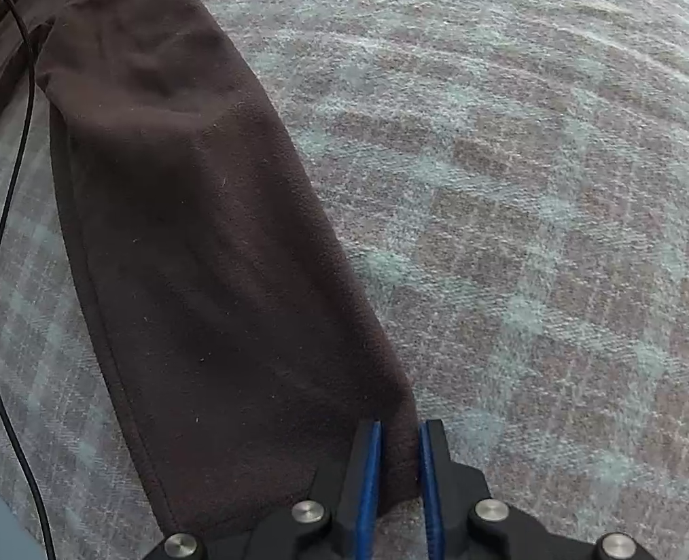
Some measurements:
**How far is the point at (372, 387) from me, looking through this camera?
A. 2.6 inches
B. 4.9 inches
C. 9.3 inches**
B

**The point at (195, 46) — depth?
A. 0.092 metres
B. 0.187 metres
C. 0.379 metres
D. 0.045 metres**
B

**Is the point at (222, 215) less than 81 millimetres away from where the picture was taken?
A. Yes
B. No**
B

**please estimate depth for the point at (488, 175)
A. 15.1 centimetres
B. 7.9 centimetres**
A

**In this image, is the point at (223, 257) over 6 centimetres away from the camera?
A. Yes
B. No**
A

